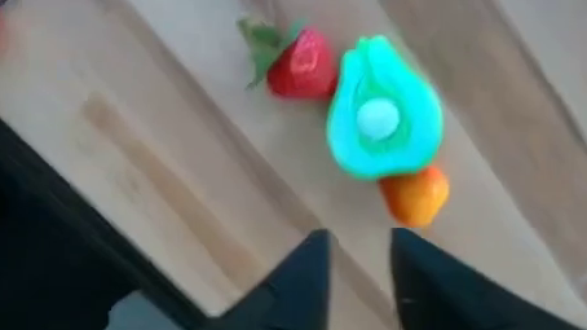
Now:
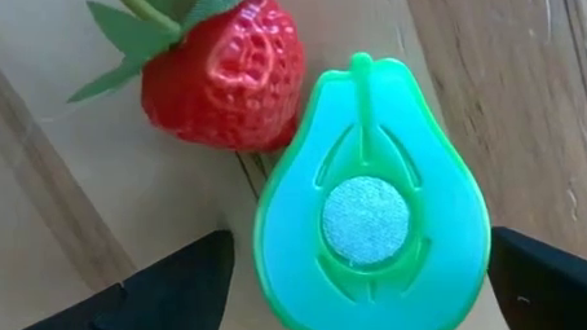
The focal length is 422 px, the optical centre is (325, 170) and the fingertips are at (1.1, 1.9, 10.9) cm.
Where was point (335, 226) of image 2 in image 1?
[363, 124]
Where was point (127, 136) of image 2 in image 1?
[263, 106]
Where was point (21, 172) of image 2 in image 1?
[219, 136]
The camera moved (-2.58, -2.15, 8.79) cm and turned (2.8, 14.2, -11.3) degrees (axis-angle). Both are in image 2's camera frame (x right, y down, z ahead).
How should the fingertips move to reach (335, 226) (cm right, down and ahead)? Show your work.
Same point in image 1: (363, 124)
Lens distortion: small
Without the rotation = (363, 124) rotated by (-2.8, -14.2, 11.3) degrees = (265, 143)
Shift in y = 143 − 226 = -83 px
Pixels from centre = 143 − 170 = -27 px
Depth = (focal length × move down − pixels from centre × move ahead) ÷ shift = (422 × (-2.15) − (-27) × 8.79) ÷ (-83) = (-907.3 − (-237.33)) ÷ (-83) = -669.97 ÷ (-83) = 8.1 cm
Right of the camera = (x − centre x) × depth ÷ focal length = (335 − 325) × 8.1 ÷ 422 = 0.2 cm
Down from the camera = (y − centre y) × depth ÷ focal length = (226 − 170) × 8.1 ÷ 422 = 1.1 cm
From the fingertips = (right, down, depth) − fingertips = (0.2, 1.1, 8.1) − (1.1, 1.9, 10.9) = (-0.9, -0.8, -2.8) cm
Is that point where the fingertips would close? maybe
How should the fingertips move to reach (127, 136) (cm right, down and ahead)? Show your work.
Same point in image 1: (263, 106)
Lens distortion: small
Without the rotation = (263, 106) rotated by (-2.8, -14.2, 11.3) degrees = (164, 101)
Shift in x = 164 − 127 = 37 px
Pixels from centre = 164 − 325 = -161 px
Depth = (focal length × move right − pixels from centre × move ahead) ÷ shift = (422 × (-2.58) − (-161) × 8.79) ÷ 37 = (-1088.76 − (-1415.19)) ÷ 37 = 326.43 ÷ 37 = 8.8 cm
Right of the camera = (x − centre x) × depth ÷ focal length = (127 − 325) × 8.8 ÷ 422 = -4.1 cm
Down from the camera = (y − centre y) × depth ÷ focal length = (136 − 170) × 8.8 ÷ 422 = -0.7 cm
From the fingertips = (right, down, depth) − fingertips = (-4.1, -0.7, 8.8) − (1.1, 1.9, 10.9) = (-5.2, -2.6, -2.1) cm
Is that point where the fingertips would close? no
